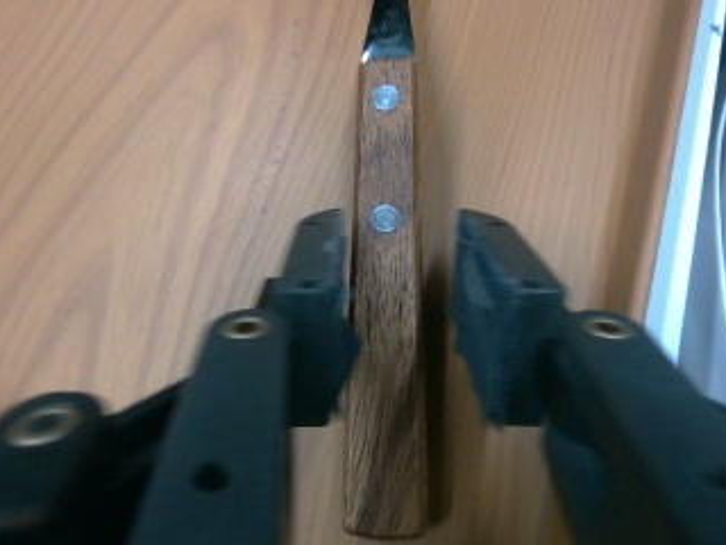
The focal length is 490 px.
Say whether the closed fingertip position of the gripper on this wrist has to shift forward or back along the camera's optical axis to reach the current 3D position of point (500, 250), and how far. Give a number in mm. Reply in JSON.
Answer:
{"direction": "back", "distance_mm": 23}

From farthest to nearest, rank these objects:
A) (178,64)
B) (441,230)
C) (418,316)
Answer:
(178,64), (441,230), (418,316)

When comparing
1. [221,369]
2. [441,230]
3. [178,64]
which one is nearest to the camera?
[221,369]

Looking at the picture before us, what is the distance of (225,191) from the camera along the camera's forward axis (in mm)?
127

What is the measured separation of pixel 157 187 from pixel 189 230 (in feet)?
0.056

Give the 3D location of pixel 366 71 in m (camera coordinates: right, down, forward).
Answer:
(0.001, -0.044, 0.108)

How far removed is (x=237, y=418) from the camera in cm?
5.8

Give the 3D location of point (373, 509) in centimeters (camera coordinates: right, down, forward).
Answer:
(0.2, 4.0, 8.2)

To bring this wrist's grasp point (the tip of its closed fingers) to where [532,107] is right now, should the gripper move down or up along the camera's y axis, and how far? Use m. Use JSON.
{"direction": "up", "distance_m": 0.036}

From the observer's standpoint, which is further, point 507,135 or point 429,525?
point 507,135

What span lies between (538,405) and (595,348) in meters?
0.016

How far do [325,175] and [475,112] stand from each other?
0.041 m

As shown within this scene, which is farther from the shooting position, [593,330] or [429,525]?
[429,525]

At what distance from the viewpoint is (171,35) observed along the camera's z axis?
0.485 ft

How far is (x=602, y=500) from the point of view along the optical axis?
0.059 meters

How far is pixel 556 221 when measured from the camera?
4.32 inches

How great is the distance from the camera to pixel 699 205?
118 mm

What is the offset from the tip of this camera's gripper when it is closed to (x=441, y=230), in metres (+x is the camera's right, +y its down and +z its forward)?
(0.012, -0.005, 0.007)

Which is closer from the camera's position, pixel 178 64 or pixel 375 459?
pixel 375 459

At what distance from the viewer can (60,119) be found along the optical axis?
0.475 feet

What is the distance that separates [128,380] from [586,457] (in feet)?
0.324

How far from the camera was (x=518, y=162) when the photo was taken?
11.6 cm

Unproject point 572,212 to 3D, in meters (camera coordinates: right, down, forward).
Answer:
(0.047, -0.013, 0.110)

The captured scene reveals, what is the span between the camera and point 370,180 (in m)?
0.099

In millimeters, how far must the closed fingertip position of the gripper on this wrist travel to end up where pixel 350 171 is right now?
27

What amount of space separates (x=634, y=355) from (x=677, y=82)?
8.3cm

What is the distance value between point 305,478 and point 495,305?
0.054 m
